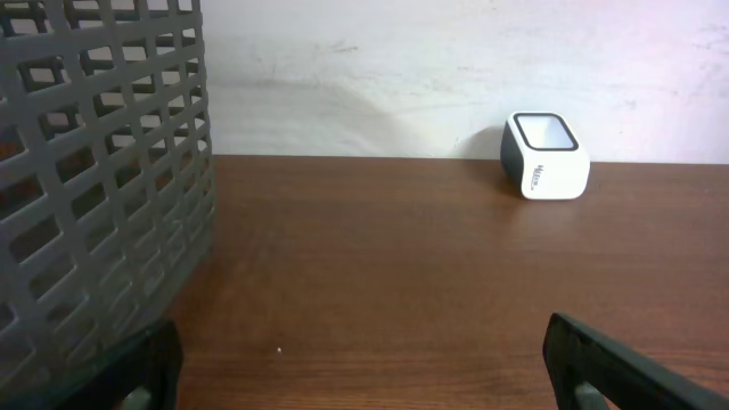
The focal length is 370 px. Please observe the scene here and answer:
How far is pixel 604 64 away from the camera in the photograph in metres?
0.550

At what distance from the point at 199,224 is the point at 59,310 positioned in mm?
168

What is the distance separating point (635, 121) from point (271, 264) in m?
0.603

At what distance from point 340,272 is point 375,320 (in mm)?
71

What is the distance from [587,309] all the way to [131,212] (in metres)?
0.382

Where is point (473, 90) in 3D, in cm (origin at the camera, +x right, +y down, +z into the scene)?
(16.7, -18.0, 57.5)

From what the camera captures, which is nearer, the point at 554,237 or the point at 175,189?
the point at 175,189

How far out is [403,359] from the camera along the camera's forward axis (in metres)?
0.288

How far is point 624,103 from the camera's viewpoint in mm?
577

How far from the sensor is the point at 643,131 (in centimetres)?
59.8

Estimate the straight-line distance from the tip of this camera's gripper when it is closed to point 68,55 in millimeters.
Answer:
199

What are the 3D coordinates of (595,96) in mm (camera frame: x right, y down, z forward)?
(359, -172, 573)

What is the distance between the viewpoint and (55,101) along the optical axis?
6.84 inches

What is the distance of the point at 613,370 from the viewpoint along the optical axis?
7.0cm

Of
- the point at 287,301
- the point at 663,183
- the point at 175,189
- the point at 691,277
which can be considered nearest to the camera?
the point at 175,189

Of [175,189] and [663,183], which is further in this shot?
[663,183]

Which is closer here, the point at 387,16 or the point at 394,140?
the point at 387,16

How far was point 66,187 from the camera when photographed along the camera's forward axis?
0.613ft

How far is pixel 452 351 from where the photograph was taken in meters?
0.295

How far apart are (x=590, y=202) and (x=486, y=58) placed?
10.02 inches

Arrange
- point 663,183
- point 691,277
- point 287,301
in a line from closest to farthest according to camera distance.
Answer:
point 287,301, point 691,277, point 663,183

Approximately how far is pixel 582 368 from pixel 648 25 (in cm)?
64.3

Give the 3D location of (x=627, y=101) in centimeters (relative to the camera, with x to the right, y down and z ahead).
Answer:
(41.1, -16.4, 57.6)

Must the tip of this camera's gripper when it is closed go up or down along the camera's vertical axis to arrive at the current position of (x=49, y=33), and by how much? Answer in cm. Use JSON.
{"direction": "up", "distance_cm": 11.3}

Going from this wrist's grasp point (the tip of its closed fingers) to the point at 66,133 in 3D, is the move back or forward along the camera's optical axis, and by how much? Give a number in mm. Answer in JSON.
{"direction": "forward", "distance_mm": 89}

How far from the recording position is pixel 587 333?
0.262 ft

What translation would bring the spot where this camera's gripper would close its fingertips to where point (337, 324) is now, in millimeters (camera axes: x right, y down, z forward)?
(-23, 68, 222)
